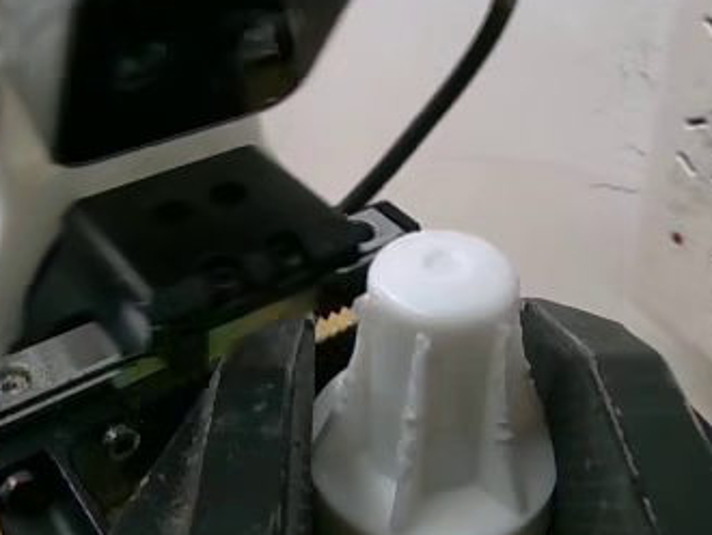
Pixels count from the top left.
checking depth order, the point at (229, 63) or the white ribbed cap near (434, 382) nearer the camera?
The white ribbed cap near (434, 382).
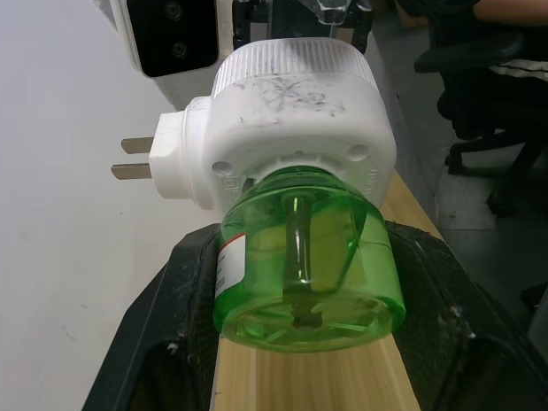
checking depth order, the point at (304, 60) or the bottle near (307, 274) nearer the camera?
The bottle near (307, 274).
